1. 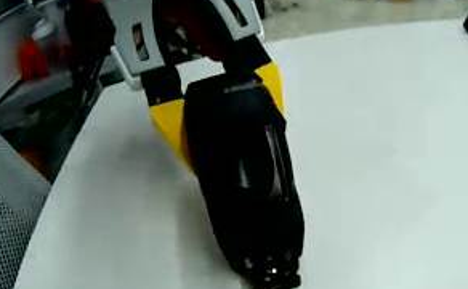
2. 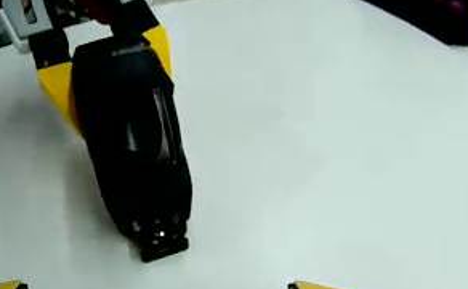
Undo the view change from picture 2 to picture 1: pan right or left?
right
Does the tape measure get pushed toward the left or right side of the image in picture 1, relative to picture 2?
right
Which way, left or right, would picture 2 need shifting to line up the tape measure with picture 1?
right
